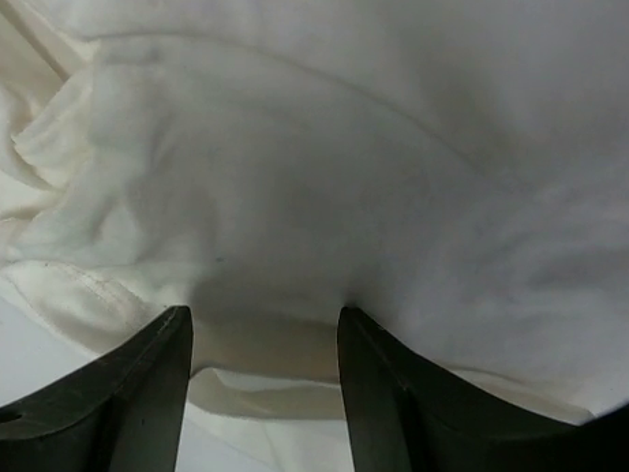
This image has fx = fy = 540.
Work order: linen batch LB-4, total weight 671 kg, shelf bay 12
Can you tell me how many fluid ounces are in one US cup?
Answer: 8 fluid ounces
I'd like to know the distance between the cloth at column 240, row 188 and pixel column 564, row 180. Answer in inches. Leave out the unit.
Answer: 2.5
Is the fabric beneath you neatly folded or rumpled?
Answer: It is rumpled, with loose folds and creases.
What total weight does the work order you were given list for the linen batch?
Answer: 671 kg
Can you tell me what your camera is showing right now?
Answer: Your two dark gripper fingers are over a pale, rumpled piece of fabric lying on a light surface.
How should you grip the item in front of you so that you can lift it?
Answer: Pinch a raised fold gently
